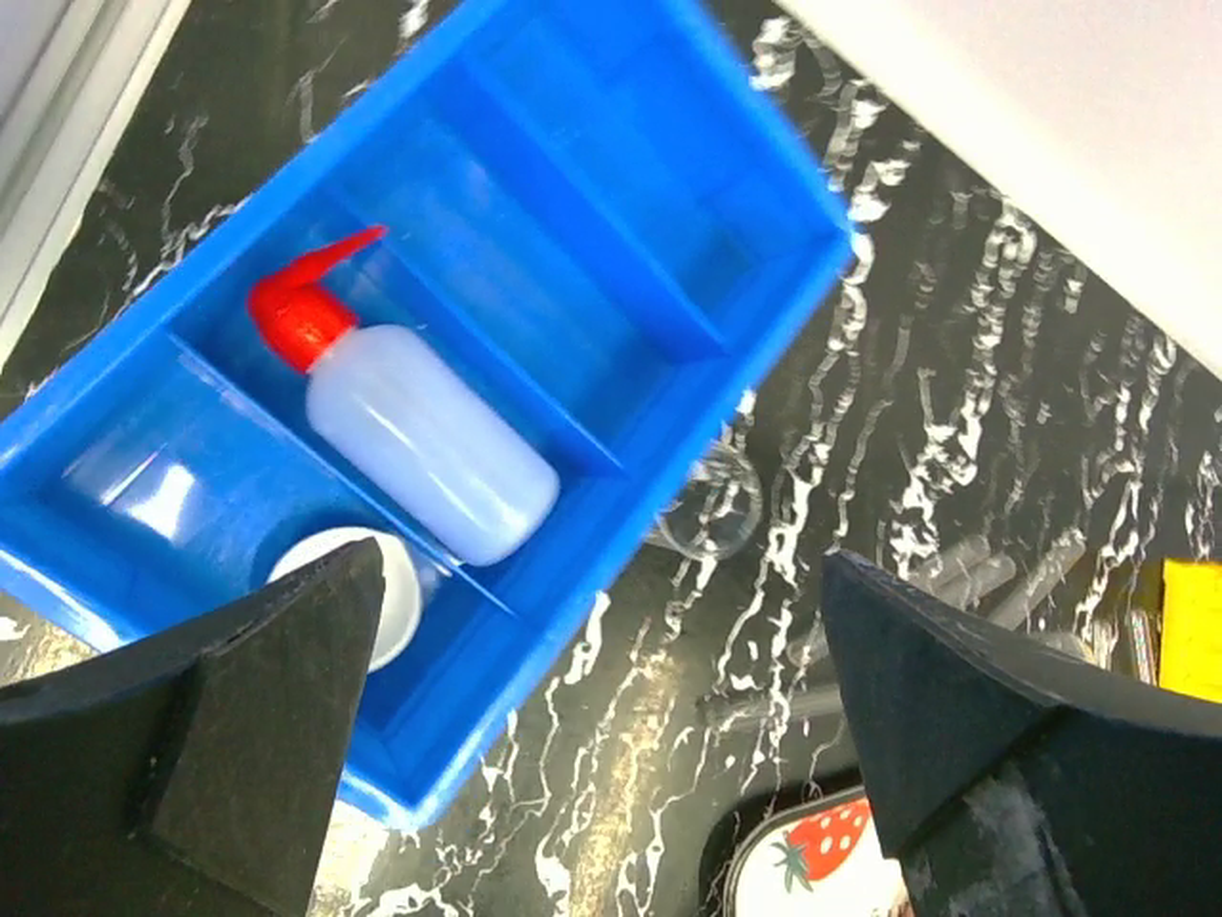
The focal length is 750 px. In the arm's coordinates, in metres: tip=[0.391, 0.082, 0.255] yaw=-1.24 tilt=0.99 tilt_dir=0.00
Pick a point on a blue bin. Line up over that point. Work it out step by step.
Blue bin: at (617, 237)
Going straight down, the gripper lands at: (411, 525)
Error right in the picture ≈ 0.088 m
Error up in the picture ≈ 0.135 m
Picture right, in the arm's axes = (cos(yaw), sin(yaw)) = (cos(-1.24), sin(-1.24)) = (0.325, -0.946)
Picture up, in the arm's axes = (-sin(yaw), cos(yaw)) = (0.946, 0.325)
Move = error right · picture right + error up · picture up = 0.088 · (0.325, -0.946) + 0.135 · (0.946, 0.325) = (0.156, -0.039) m
Target = tip + move = (0.391, 0.082) + (0.156, -0.039) = (0.547, 0.043) m
Length of the move = √(0.156² + (-0.039)²) = 0.161 m
Lined up already (within 0.02 m)? 0.161 ≥ 0.02, so no
